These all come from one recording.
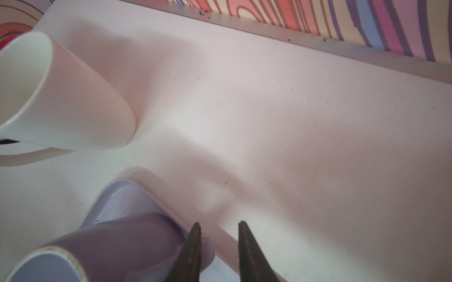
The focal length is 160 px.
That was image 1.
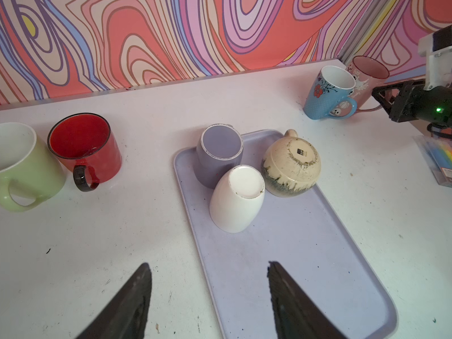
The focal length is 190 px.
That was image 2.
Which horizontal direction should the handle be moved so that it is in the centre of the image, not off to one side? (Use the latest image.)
right
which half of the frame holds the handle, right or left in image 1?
left
